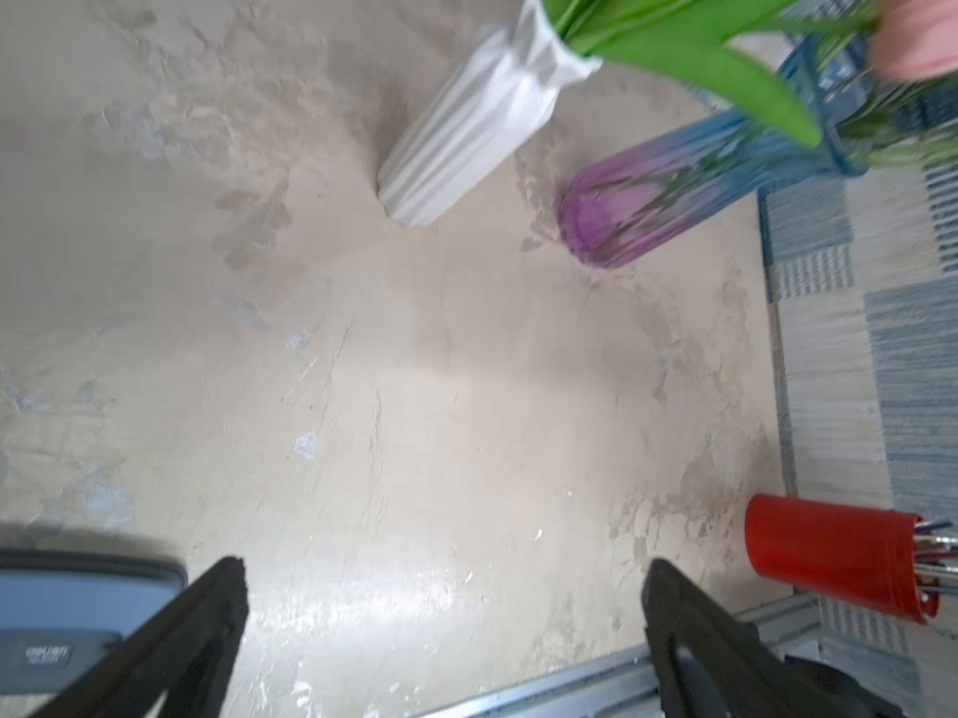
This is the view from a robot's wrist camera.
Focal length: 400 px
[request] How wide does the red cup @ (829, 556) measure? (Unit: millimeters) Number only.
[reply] 107
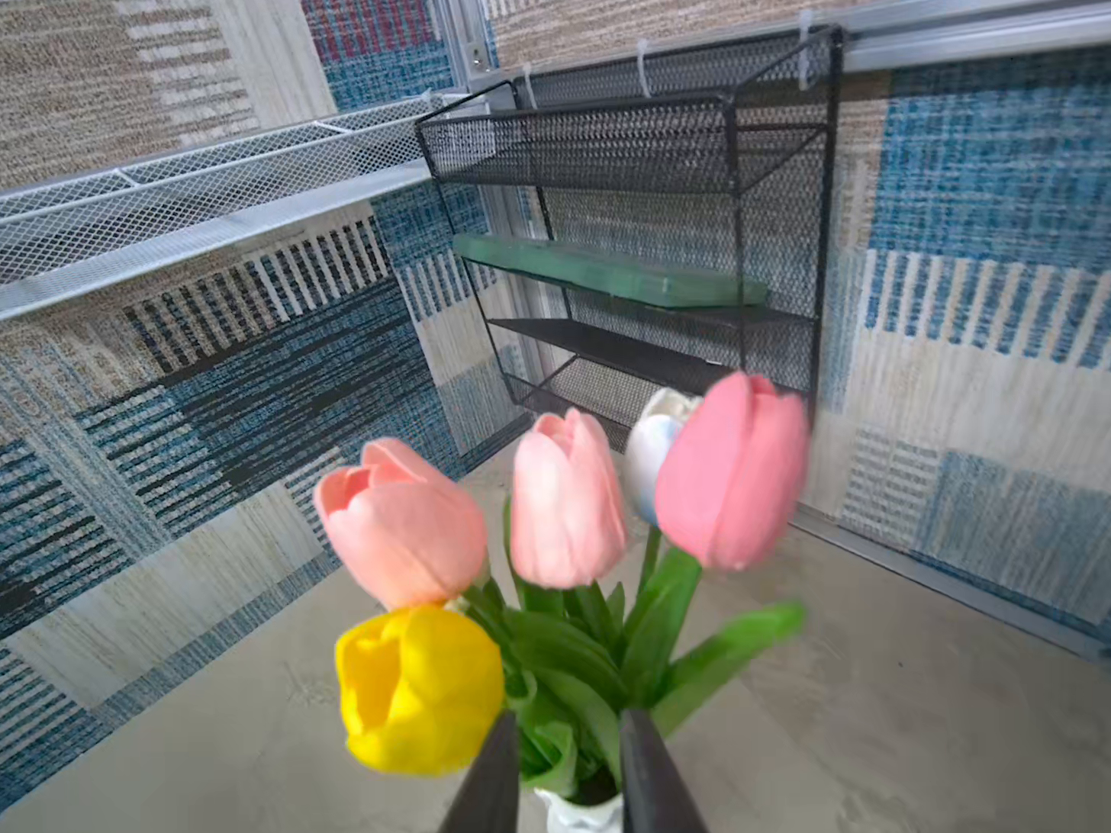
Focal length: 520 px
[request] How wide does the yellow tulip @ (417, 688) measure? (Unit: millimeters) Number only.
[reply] 35
